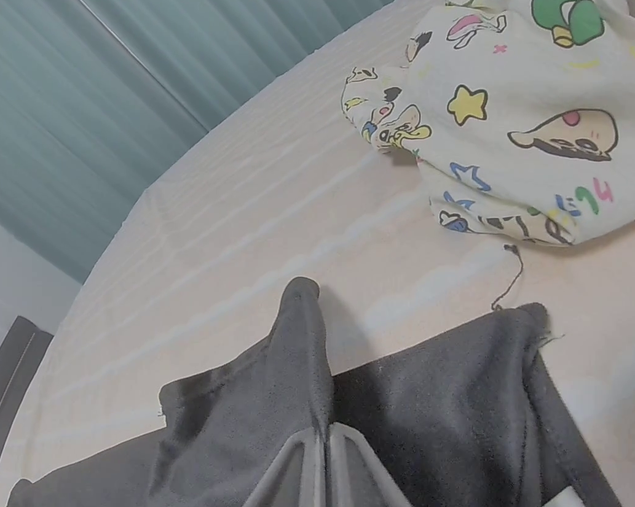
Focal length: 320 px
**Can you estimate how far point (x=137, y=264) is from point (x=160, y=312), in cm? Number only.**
26.0

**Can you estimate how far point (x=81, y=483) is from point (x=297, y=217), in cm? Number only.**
31.0

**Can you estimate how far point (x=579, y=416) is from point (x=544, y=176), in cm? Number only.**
9.1

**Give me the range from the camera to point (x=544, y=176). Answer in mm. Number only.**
110

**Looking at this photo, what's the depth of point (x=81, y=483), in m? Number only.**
0.196

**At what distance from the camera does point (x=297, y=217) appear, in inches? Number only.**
11.2

